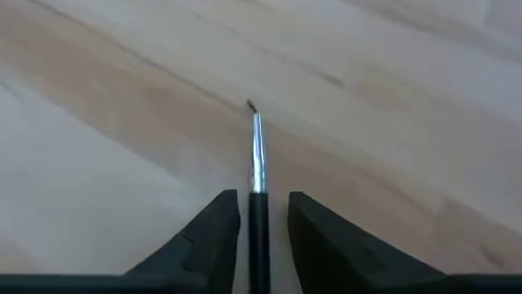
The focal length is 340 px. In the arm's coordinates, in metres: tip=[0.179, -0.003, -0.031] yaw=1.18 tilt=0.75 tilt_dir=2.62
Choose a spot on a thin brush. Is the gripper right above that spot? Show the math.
Thin brush: pixel (256, 164)
Spot straight below the gripper: (262, 201)
Error right in the image ~ -0.003 m
Error up in the image ~ 0.011 m
Image right, in the arm's axes = (cos(yaw), sin(yaw)) = (cos(1.18), sin(1.18)) = (0.381, 0.925)
Image up, in the arm's axes = (-sin(yaw), cos(yaw)) = (-0.925, 0.381)
Move = error right * image right + error up * image up = -0.003 * (0.381, 0.925) + 0.011 * (-0.925, 0.381) = (-0.011, 0.001) m
Target = tip + move = (0.179, -0.003) + (-0.011, 0.001) = (0.168, -0.002) m
Distance to move = sqrt((-0.011)**2 + 0.001**2) = 0.011 m
Lined up (within 0.02 m)? 0.011 < 0.02, so yes
